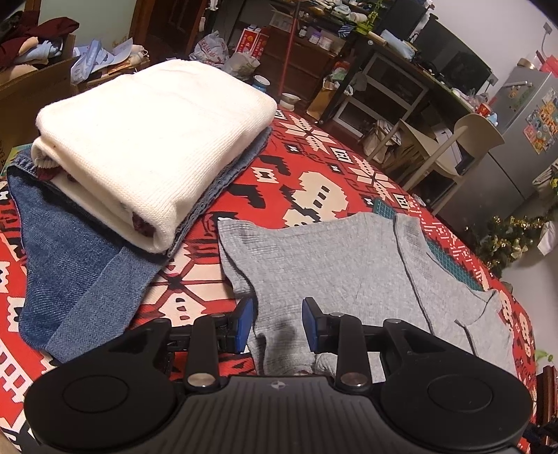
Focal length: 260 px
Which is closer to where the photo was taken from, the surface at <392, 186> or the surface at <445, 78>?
The surface at <392, 186>
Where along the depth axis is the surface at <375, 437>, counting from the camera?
4.0 cm
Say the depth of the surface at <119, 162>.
12.8 cm
